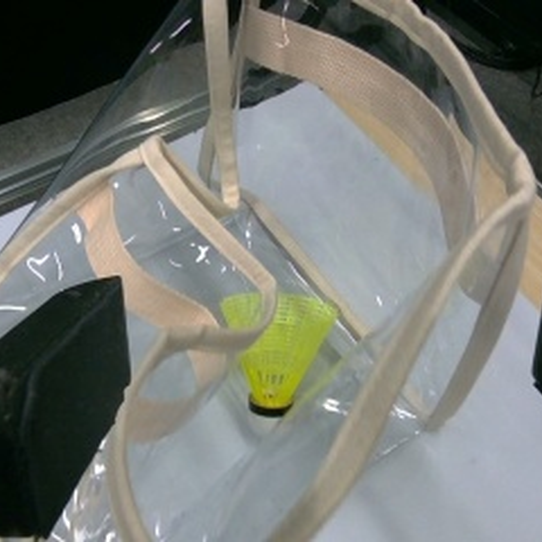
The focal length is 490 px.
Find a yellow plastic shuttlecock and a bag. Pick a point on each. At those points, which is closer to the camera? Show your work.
Yellow plastic shuttlecock: at (276, 360), depth ≈ 27.3 cm
Bag: at (292, 186), depth ≈ 39.0 cm
Comparison: 27.3 < 39.0
Answer: yellow plastic shuttlecock
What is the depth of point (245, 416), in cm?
30.1
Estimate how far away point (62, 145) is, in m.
1.263
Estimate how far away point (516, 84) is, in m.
1.408
